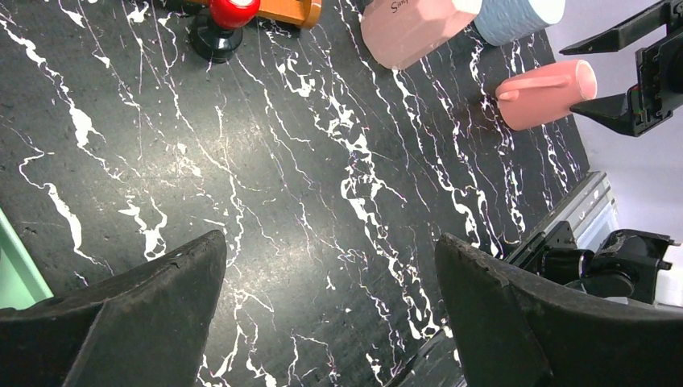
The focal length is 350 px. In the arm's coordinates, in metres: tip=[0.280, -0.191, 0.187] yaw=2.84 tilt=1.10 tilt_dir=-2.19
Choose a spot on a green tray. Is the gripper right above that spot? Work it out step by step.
Green tray: pixel (24, 289)
Where the gripper would land: (222, 240)
Offset right in the picture: about -0.125 m
Offset up in the picture: about -0.033 m
Picture right, in the arm's axes = (cos(yaw), sin(yaw)) = (cos(2.84), sin(2.84)) = (-0.955, 0.297)
Picture up, in the arm's axes = (-sin(yaw), cos(yaw)) = (-0.297, -0.955)
Move = offset right * picture right + offset up * picture up = -0.125 * (-0.955, 0.297) + (-0.033) * (-0.297, -0.955) = (0.129, -0.006) m
Goal = tip + move = (0.280, -0.191) + (0.129, -0.006) = (0.409, -0.197) m
Length of the move = sqrt(0.129^2 + (-0.006)^2) = 0.129 m
Lined up (within 0.02 m)? 0.129 >= 0.02, so no
